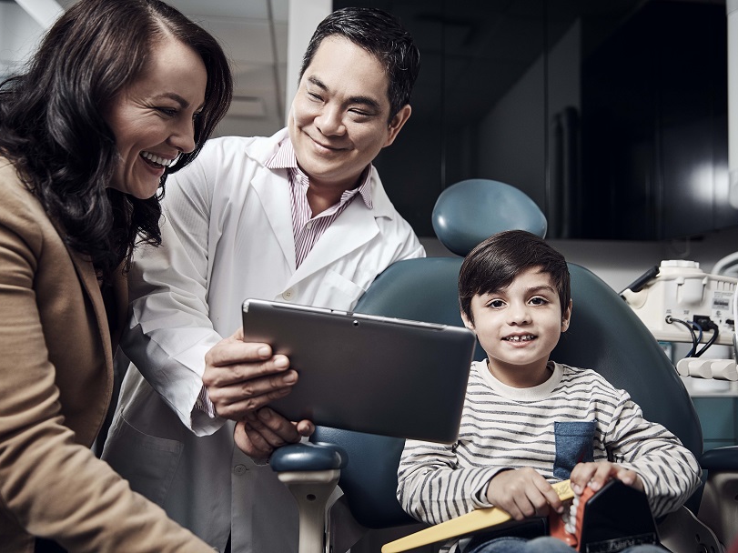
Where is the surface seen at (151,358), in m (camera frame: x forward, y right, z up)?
(1.11, -0.37, -0.14)

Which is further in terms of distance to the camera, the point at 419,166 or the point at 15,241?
the point at 419,166

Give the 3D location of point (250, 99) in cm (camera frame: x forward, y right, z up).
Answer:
(392, -71, 106)

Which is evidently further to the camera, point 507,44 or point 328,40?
point 507,44

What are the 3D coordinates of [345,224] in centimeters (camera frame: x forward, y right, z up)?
(143, -5, 12)

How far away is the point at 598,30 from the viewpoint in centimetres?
285

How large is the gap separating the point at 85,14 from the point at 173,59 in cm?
13

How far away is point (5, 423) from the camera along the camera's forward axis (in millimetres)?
698

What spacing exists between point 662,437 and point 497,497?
1.20 ft

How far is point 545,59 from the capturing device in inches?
111

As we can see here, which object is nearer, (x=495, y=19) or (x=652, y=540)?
(x=652, y=540)

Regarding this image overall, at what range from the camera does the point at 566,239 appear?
2929 mm

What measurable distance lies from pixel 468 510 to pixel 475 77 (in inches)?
87.1

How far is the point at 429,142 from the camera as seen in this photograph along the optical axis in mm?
2755

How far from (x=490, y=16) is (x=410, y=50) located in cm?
155

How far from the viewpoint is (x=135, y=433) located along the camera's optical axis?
1265 mm

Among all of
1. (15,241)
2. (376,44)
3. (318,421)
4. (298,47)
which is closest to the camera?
(15,241)

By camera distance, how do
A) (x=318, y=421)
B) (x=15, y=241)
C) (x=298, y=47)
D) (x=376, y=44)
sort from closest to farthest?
(x=15, y=241) → (x=318, y=421) → (x=376, y=44) → (x=298, y=47)

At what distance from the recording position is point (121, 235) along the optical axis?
1.03 metres

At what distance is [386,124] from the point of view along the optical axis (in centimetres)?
140

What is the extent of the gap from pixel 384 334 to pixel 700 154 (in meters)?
2.52

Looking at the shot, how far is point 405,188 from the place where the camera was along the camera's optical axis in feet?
8.99

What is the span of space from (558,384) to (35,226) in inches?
33.8
